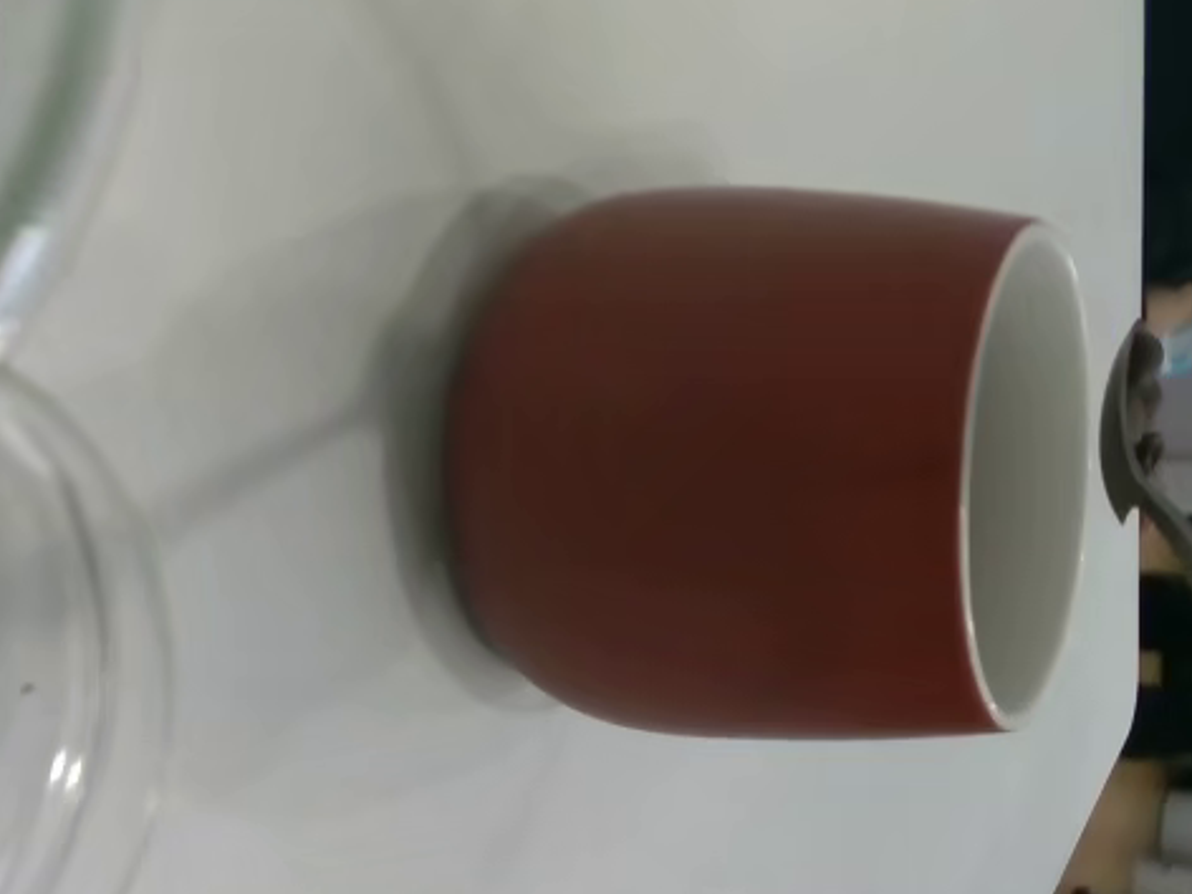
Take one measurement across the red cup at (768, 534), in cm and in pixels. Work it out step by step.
True span ≈ 8.7 cm
Edge pixels: (768, 190), (768, 736)
Apparent span = 736 − 190 = 546 px
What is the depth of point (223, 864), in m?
0.213
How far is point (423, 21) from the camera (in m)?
0.241
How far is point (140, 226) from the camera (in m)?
0.193
